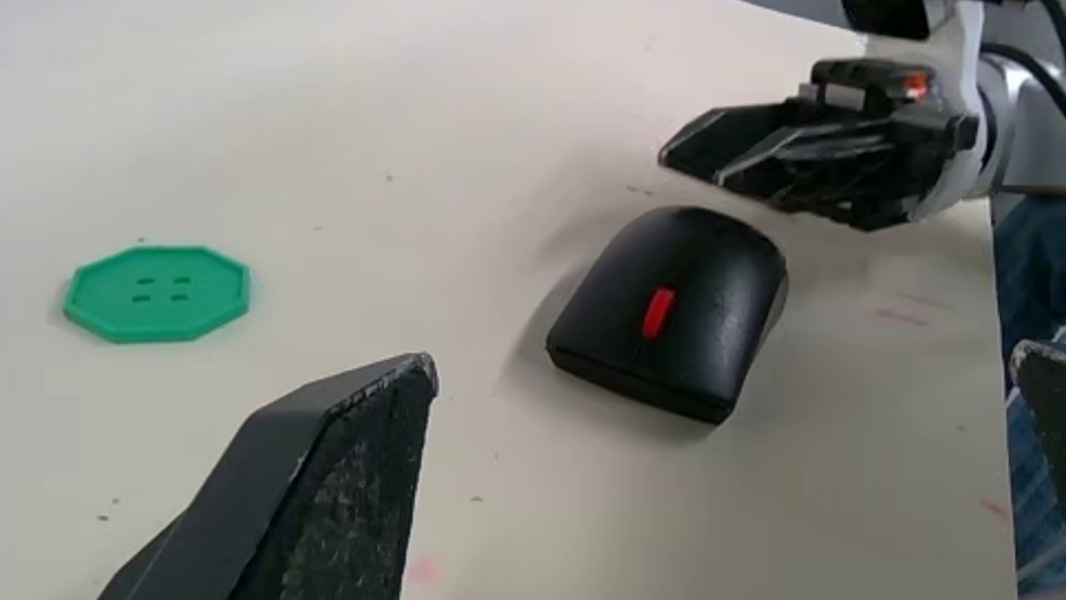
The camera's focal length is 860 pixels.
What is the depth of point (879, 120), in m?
0.30
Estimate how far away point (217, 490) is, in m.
0.07
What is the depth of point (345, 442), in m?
0.07
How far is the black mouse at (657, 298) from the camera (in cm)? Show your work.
Physical span ≈ 5.6 cm
Opposite edges: (592, 268), (758, 345)
Apparent span = √((758 - 592)² + (345 - 268)²) = 183 px
Depth = focal length × physical span / apparent span = 860 × 5.6 / 183 = 26.3 cm
